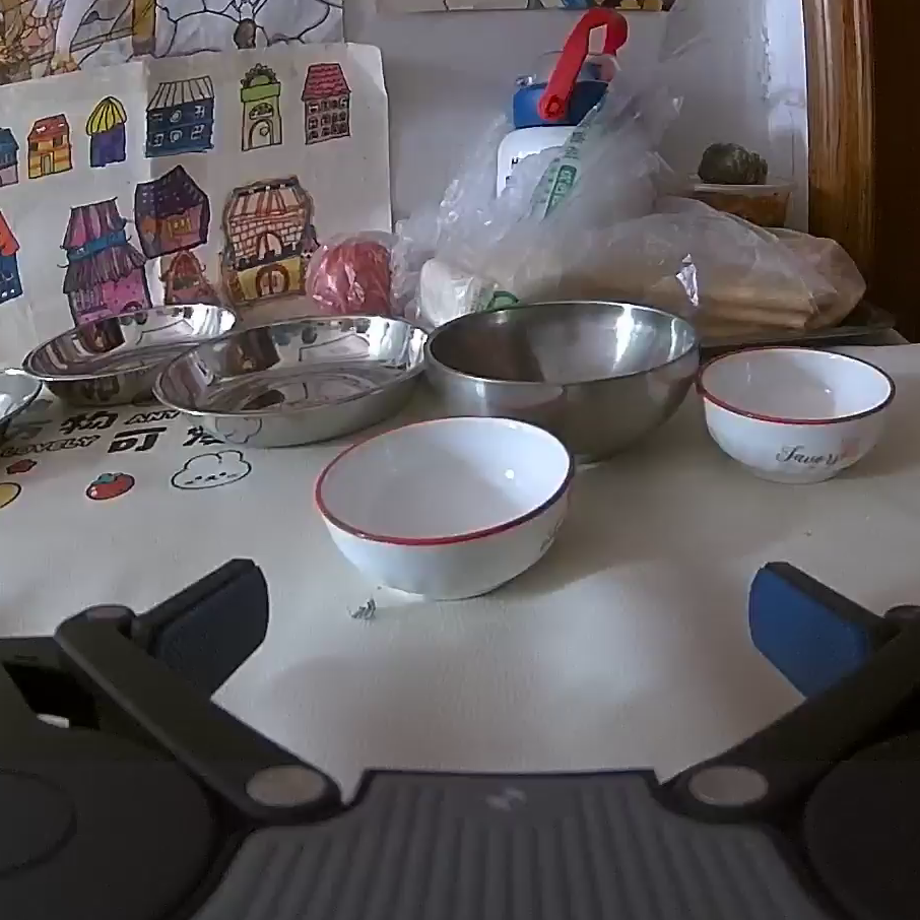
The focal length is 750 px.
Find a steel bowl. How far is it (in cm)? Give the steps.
Location: (552, 388)
Opposite edges: (432, 381), (691, 381)
Span in the image = 691 - 432 = 259 px
True span ≈ 11.1 cm
Depth = focal length · true span / span in the image = 750 · 11.1 / 259 = 32.1 cm
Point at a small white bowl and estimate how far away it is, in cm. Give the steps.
Location: (446, 507)
Opposite edges: (318, 508), (566, 508)
Span in the image = 566 - 318 = 248 px
True span ≈ 8.4 cm
Depth = focal length · true span / span in the image = 750 · 8.4 / 248 = 25.4 cm
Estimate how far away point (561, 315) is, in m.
0.398
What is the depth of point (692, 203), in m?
0.491
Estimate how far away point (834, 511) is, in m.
0.276
